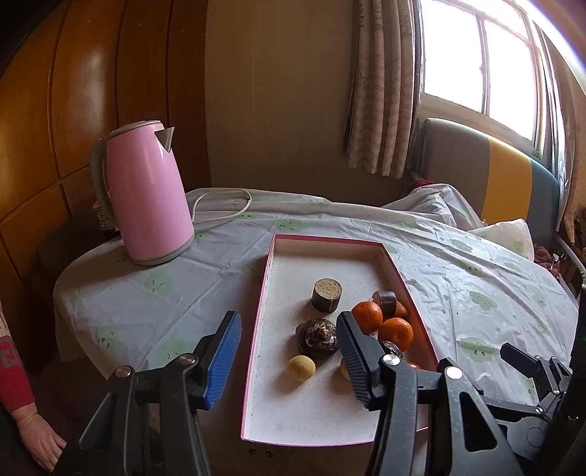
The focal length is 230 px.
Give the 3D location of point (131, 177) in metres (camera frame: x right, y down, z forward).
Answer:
(-0.240, -0.121, 0.269)

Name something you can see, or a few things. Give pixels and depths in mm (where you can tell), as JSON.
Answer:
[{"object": "dark round fruit", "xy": [393, 348], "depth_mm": 187}, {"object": "pale yellow ball", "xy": [344, 369]}, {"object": "red tomato", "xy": [415, 365]}]

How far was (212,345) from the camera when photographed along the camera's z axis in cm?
8.6

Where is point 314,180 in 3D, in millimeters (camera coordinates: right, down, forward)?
(173, -487, 1397)

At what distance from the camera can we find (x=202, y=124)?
4.600 ft

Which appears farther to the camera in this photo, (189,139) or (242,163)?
(242,163)

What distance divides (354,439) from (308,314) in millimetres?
159

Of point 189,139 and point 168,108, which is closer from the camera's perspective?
point 168,108

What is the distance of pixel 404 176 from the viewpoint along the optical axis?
1.081 m

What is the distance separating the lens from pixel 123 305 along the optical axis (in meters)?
0.267

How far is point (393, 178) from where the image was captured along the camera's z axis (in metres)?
1.141

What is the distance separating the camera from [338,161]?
4.158 ft

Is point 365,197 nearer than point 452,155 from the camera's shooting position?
No

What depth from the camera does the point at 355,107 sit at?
3.087 ft

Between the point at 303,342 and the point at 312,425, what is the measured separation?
3.35 inches

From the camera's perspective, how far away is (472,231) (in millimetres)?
600

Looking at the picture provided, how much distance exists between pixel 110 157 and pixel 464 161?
133.9 cm

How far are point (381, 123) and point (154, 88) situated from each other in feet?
4.188
